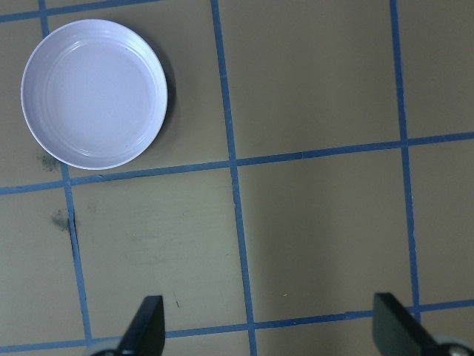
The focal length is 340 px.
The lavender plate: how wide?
195 millimetres.

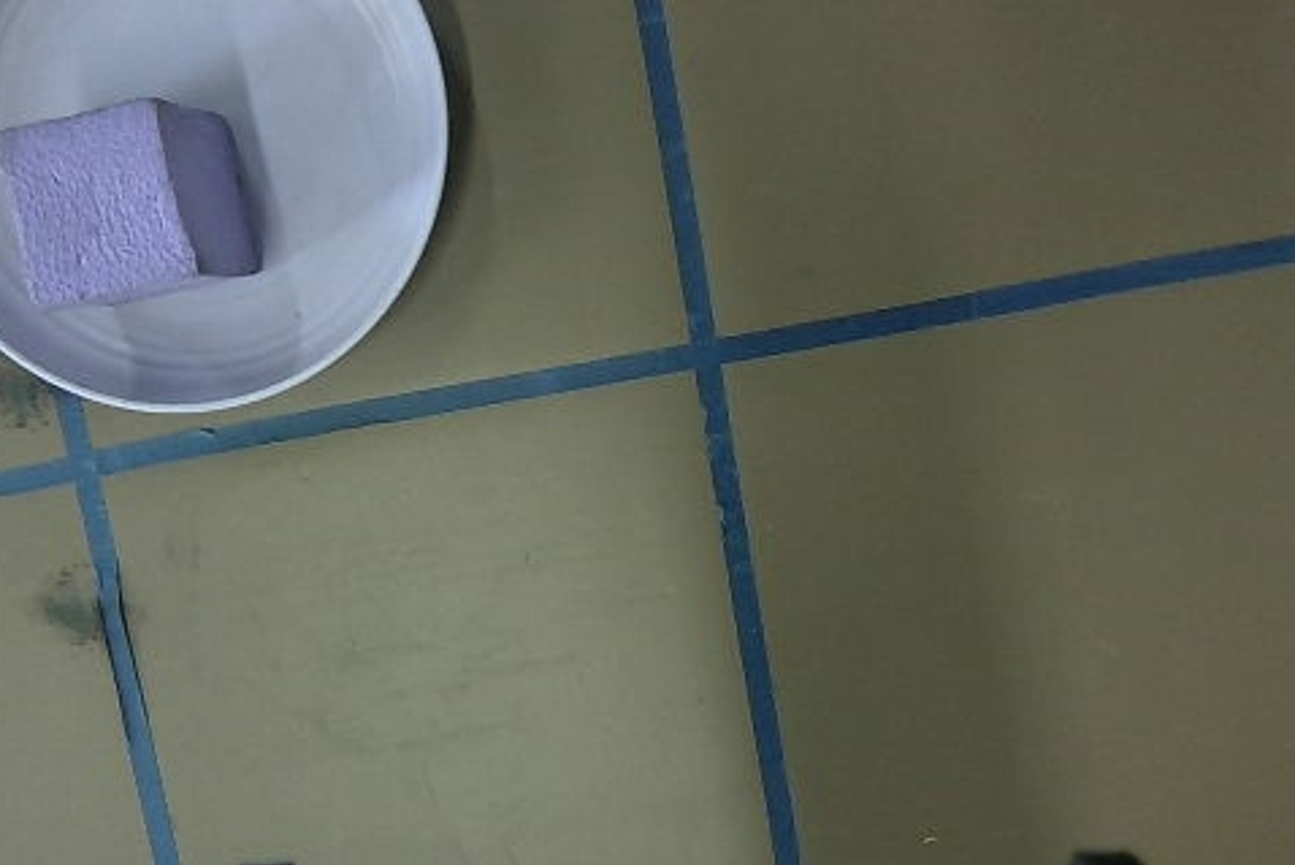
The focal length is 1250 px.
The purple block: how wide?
79 millimetres.

